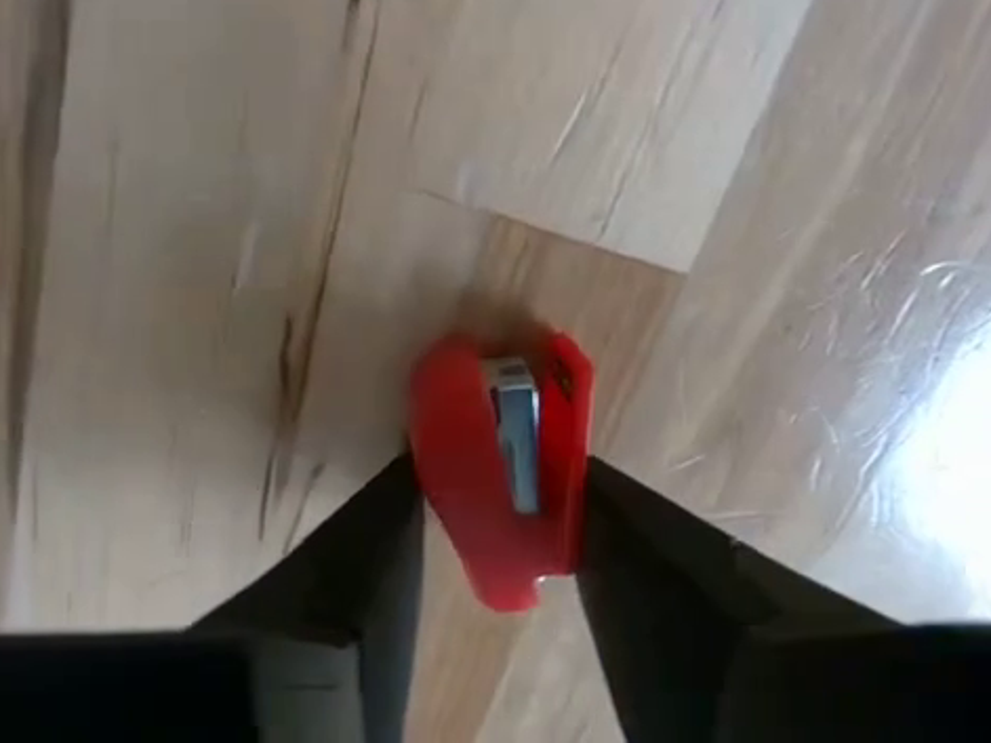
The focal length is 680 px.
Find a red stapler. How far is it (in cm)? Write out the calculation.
Location: (495, 474)
Endpoints: (500, 342), (500, 611)
Size in pixels = 611 − 342 = 269 px
Physical size ≈ 4.0 cm
Distance from the camera = focal length × physical size ÷ size in pixels = 680 × 4.0 ÷ 269 = 10.1 cm
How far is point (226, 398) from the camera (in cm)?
10.1
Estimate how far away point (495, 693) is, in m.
0.130
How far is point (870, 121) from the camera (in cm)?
9.5
